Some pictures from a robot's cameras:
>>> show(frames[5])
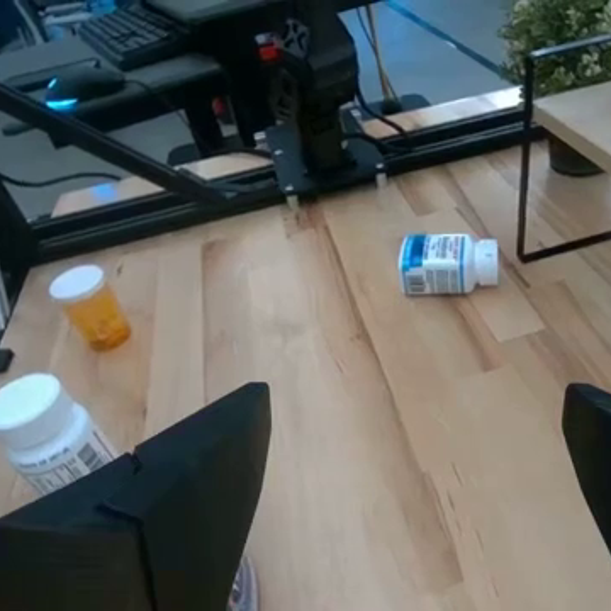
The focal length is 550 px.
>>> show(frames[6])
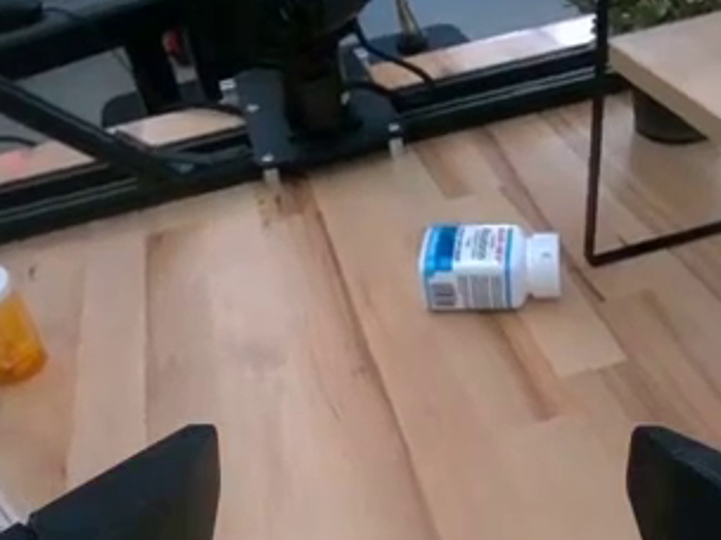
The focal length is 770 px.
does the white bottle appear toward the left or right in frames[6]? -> right
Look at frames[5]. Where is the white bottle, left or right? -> right
